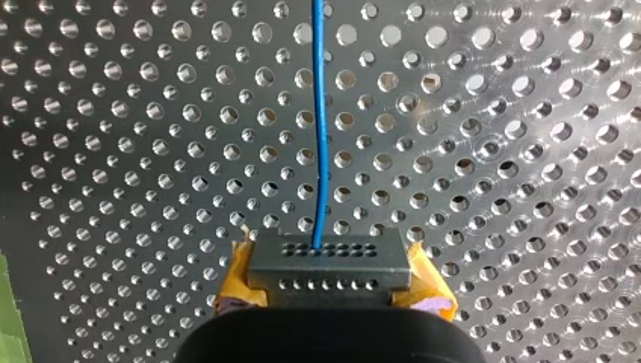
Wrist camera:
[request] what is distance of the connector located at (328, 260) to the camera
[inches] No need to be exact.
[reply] It's roughly 5in from the lens.
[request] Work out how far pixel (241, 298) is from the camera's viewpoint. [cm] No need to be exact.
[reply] Its depth is about 11cm.
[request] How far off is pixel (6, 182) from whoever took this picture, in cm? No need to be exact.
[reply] 27cm from the camera.
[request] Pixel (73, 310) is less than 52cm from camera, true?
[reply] yes
